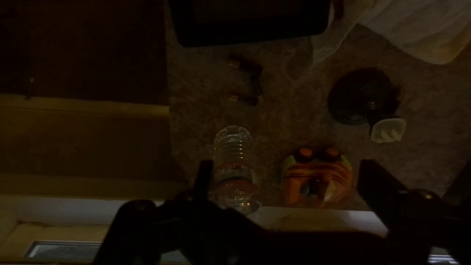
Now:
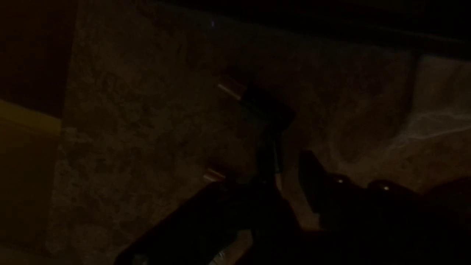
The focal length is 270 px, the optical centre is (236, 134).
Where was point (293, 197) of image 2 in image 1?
[275, 101]
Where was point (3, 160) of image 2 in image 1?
[99, 137]
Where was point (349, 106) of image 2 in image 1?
[287, 55]
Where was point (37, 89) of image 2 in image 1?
[93, 84]
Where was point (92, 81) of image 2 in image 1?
[177, 74]
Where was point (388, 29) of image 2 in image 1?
[279, 34]
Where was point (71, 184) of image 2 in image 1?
[177, 122]
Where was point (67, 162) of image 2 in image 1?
[173, 112]
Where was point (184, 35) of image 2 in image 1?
[210, 46]
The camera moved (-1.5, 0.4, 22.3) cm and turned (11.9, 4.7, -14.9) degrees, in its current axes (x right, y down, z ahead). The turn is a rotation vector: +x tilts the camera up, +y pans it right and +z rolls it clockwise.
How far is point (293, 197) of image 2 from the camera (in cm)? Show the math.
In image 1: (275, 101)
Lens distortion: small
Corrected for the turn = (275, 101) rotated by (-11.9, -4.7, 14.9) degrees = (253, 165)
Disparity in x = 253 − 293 = -40 px
Pixels from centre = 253 − 236 = 17 px
Depth = (focal length × move right − pixels from centre × move ahead) ÷ disparity = (270 × (-1.5) − 17 × 22.3) ÷ (-40) = (-405 − 379.1) ÷ (-40) = -784.1 ÷ (-40) = 19.6 cm
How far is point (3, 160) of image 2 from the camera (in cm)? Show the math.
In image 1: (99, 137)
Lens distortion: small
Corrected for the turn = (99, 137) rotated by (-11.9, -4.7, 14.9) degrees = (65, 154)
Disparity in x = 65 − 3 = 62 px
Pixels from centre = 65 − 236 = -171 px
Depth = (focal length × move right − pixels from centre × move ahead) ÷ disparity = (270 × (-1.5) − (-171) × 22.3) ÷ 62 = (-405 − (-3813.3)) ÷ 62 = 3408.3 ÷ 62 = 55.0 cm
